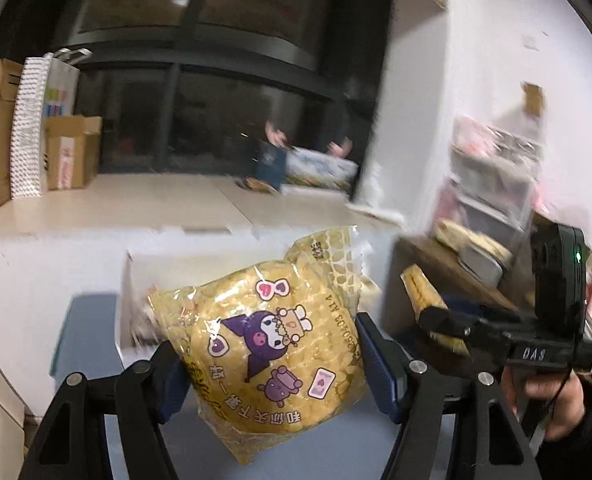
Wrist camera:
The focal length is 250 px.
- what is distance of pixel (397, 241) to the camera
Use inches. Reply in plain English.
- It's roughly 29.8 inches from the lens.
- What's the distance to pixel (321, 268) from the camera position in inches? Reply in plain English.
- Somewhere near 5.0 inches.
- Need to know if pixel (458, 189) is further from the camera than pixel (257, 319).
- Yes.
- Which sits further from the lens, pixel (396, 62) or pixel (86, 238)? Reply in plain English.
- Pixel (396, 62) is more distant.
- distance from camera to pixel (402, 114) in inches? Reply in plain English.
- 30.7 inches.
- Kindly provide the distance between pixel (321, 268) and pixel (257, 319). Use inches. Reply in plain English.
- Estimated: 1.6 inches.
